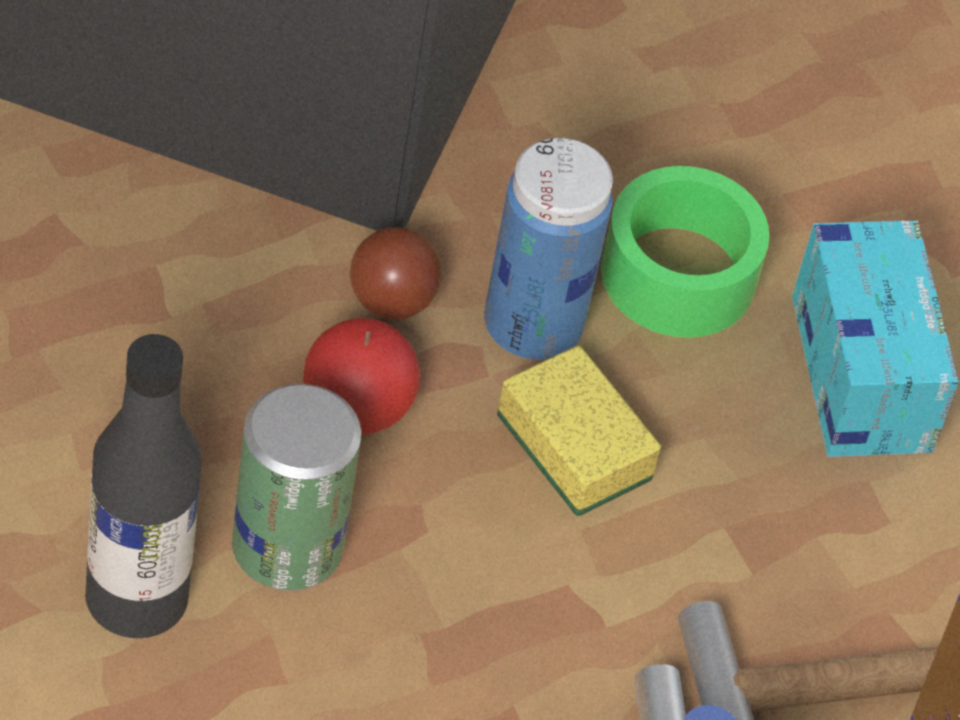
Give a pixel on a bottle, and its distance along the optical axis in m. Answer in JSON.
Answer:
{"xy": [144, 500], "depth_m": 2.040}

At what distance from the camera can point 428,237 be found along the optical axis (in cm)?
235.3

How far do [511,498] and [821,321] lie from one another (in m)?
0.22

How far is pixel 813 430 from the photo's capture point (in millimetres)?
2296

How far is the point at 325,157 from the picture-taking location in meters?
2.31

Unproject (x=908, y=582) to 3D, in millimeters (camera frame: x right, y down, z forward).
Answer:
(257, 133, 2236)

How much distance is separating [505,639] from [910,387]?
0.950 feet

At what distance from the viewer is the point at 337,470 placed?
82.37 inches

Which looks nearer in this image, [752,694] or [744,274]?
[752,694]

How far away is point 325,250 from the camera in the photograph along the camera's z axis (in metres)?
2.34

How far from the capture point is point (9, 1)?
2.31 m

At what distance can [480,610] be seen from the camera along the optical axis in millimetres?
2189

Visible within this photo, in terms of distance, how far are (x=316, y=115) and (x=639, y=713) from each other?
427 mm

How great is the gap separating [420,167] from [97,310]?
8.70 inches

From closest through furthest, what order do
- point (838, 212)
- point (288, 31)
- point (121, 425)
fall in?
point (121, 425) → point (288, 31) → point (838, 212)

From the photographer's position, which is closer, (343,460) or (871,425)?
(343,460)

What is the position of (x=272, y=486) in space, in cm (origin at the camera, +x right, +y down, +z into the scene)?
(-11.7, 7.1, 209.8)

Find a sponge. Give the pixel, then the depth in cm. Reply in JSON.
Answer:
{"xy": [578, 430], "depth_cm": 223.1}

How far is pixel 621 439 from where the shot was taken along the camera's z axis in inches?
87.82
